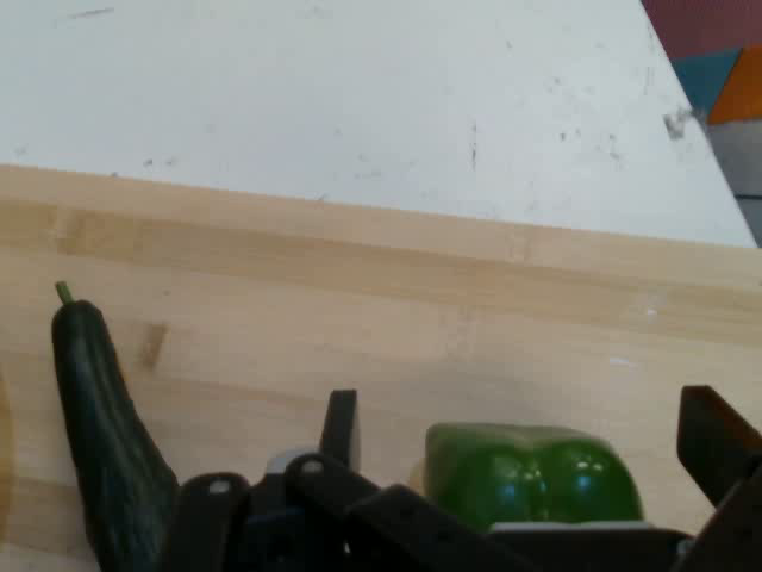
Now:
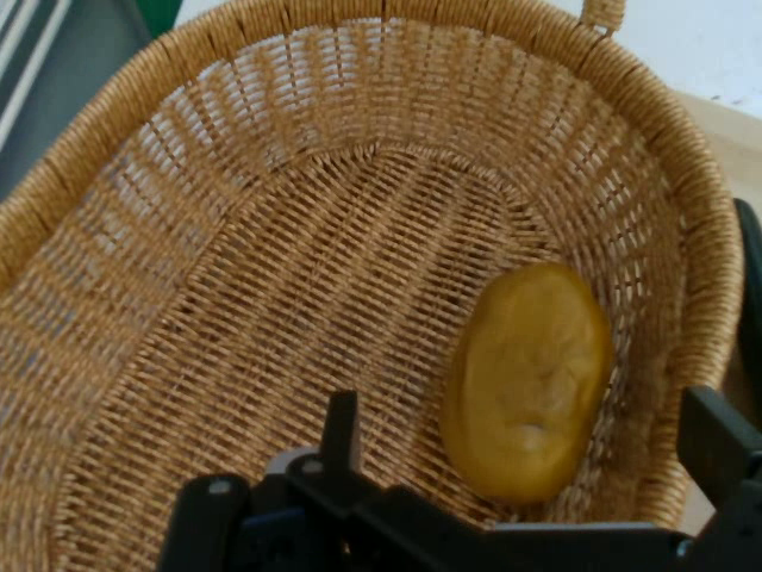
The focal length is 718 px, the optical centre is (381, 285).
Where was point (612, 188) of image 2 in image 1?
out of view
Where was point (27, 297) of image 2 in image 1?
out of view
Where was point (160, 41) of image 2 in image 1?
out of view
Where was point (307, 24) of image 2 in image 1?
out of view
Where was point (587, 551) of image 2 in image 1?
on the gripper
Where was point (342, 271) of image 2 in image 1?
out of view
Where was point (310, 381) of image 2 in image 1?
out of view
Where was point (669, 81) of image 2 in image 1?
[97, 158]
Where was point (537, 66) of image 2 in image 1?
out of view
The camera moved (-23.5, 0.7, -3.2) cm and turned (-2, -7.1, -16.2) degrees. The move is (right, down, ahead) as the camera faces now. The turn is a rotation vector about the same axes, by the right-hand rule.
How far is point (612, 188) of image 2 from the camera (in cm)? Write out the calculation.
Match in image 1: out of view, so can't triangulate
Depth by eye ≈ 32.4 cm
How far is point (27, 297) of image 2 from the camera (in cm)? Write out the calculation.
Match in image 1: out of view, so can't triangulate
Depth by eye ≈ 29.3 cm
